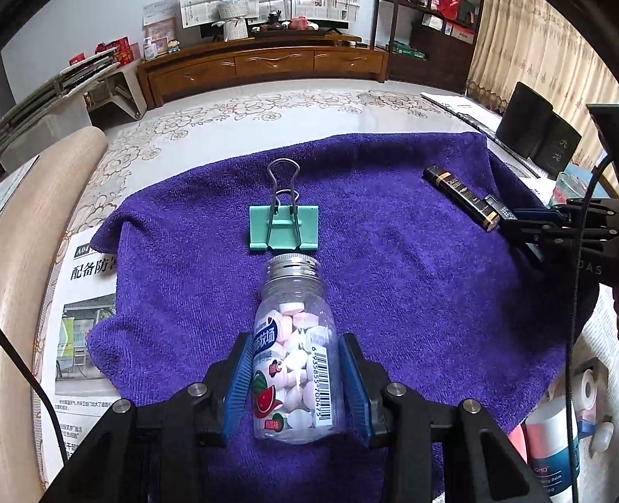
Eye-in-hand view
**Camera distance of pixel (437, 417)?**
0.062 metres

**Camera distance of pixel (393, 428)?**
0.058 metres

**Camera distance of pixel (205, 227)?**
0.158 metres

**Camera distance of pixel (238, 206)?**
0.171 metres

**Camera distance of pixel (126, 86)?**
1.152 metres

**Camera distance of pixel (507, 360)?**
0.116 metres

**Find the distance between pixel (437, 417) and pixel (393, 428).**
0.017 metres

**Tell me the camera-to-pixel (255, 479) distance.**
0.078 metres

